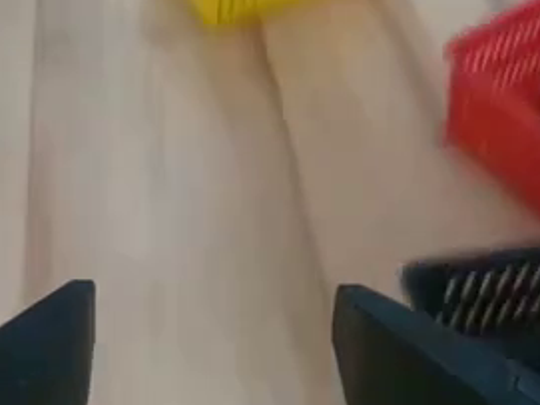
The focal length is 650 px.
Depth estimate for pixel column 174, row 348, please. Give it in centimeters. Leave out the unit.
27.8
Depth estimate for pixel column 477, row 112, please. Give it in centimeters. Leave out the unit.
31.3
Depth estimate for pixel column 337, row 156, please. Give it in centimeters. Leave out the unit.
34.0
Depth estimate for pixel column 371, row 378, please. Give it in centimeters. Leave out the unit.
9.4
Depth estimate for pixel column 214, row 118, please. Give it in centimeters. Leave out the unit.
35.0
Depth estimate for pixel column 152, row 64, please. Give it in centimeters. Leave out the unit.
37.1
